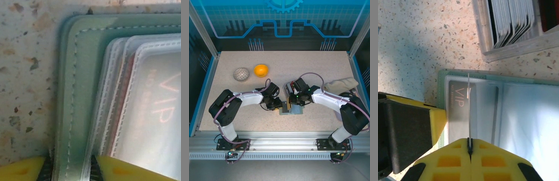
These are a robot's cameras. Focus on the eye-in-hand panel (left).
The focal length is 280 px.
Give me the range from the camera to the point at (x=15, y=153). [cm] ~8.4 cm.
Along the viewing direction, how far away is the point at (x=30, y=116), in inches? ~3.1 in.
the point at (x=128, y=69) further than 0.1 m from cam No.
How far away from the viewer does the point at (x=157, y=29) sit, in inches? ~3.5 in.
